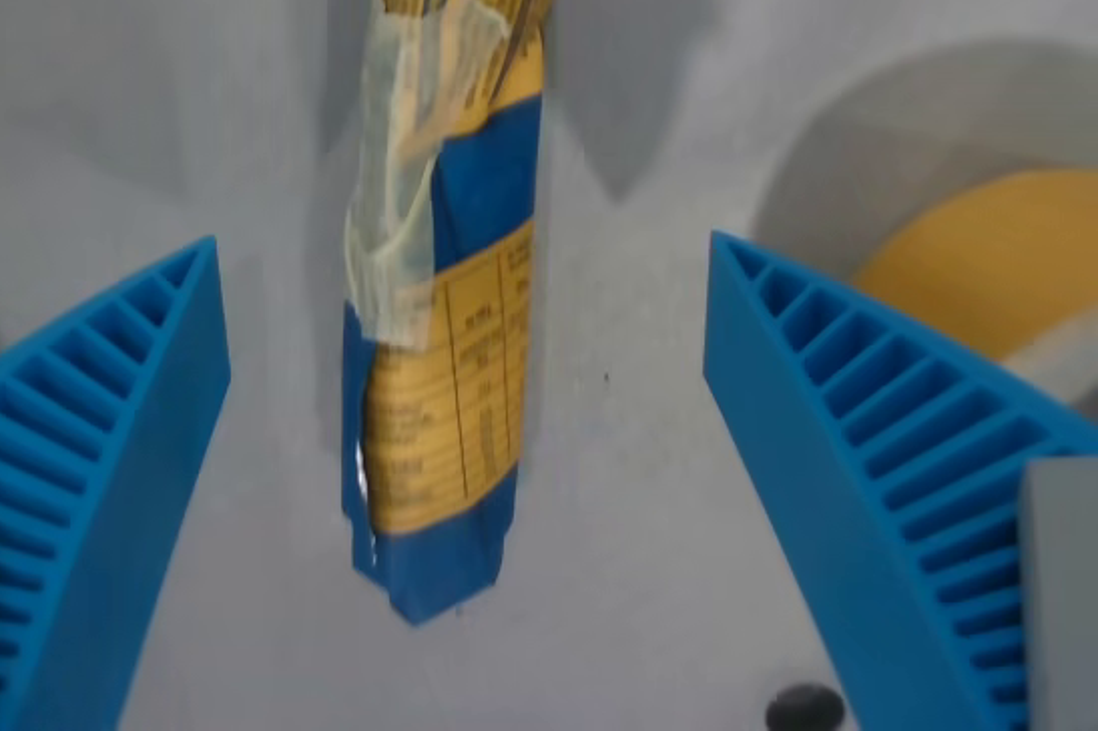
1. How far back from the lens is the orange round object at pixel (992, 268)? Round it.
about 21 cm
